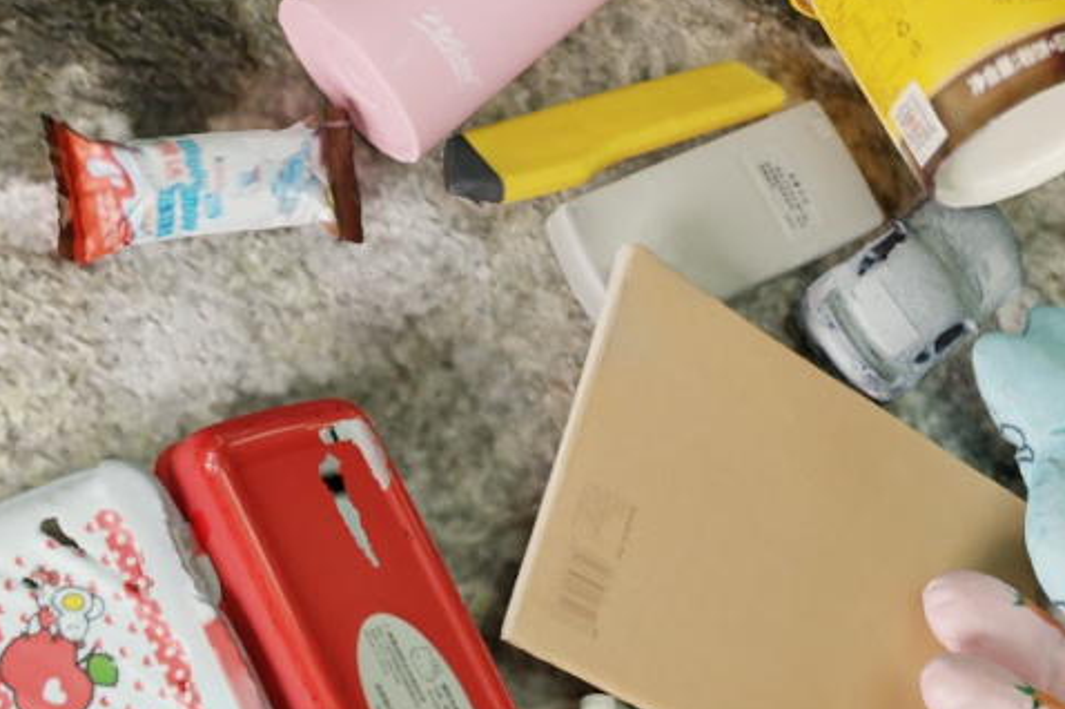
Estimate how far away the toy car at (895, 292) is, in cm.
78.4
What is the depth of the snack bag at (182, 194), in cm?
64.2
